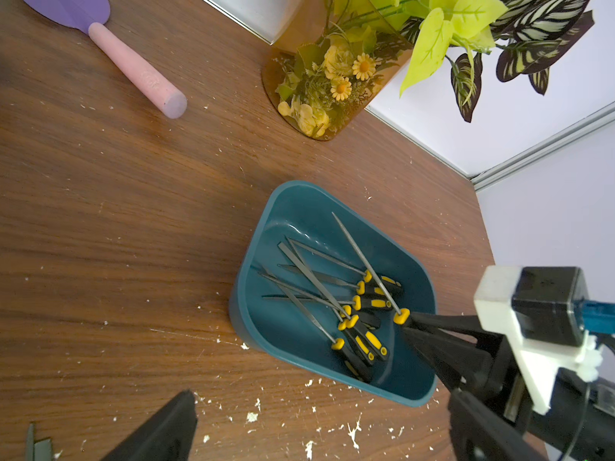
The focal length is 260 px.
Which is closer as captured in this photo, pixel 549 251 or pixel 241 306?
pixel 241 306

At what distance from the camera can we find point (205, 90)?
1.072 ft

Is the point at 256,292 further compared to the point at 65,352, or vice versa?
the point at 256,292

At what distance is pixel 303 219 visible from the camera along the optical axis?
1.037 ft

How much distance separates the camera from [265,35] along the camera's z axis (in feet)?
1.414

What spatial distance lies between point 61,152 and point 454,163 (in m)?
0.761

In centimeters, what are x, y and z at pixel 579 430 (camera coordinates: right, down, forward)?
(17.9, 12.3, 15.3)

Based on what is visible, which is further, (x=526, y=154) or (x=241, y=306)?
(x=526, y=154)

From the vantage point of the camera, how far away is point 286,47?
357mm

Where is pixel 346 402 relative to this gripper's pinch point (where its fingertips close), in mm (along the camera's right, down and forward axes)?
(40, 124, 187)

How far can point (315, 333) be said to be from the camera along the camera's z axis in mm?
284

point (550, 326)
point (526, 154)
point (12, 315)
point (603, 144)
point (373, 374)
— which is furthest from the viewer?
point (526, 154)

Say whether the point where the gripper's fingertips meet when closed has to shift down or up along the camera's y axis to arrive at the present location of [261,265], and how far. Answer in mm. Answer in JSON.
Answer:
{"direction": "up", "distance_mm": 21}

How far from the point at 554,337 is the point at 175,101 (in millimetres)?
328

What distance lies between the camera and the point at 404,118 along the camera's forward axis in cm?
56.5

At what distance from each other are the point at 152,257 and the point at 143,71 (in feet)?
0.531

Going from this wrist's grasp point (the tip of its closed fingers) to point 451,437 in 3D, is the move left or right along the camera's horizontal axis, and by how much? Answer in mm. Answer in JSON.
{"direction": "right", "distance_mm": 46}

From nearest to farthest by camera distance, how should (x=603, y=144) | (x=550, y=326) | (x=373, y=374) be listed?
(x=550, y=326) < (x=373, y=374) < (x=603, y=144)

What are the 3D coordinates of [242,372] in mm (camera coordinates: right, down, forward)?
(-59, 123, 233)

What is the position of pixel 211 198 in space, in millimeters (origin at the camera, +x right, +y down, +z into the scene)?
(-100, -30, 280)

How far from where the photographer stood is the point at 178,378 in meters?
0.207

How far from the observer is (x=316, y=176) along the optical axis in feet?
1.246

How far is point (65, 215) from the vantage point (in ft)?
0.692

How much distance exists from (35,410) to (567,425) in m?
0.346

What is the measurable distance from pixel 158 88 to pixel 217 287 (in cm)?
18.0

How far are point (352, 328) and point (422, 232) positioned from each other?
0.933 feet

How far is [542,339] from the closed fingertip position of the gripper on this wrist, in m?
0.129
